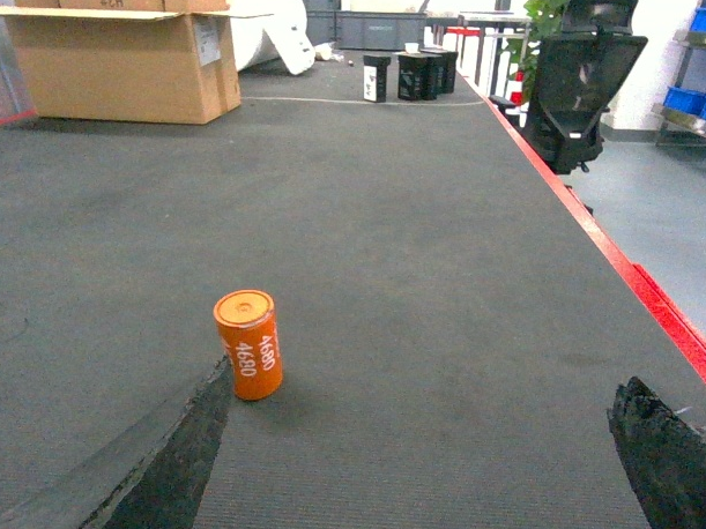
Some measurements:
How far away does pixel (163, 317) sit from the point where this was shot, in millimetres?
484 mm

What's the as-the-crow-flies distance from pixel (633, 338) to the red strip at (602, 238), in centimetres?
23.4 cm

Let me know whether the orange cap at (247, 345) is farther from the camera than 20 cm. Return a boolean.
true

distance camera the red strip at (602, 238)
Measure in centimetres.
64.6 cm

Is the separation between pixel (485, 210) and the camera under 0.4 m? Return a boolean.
false

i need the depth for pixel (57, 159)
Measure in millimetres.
937 mm

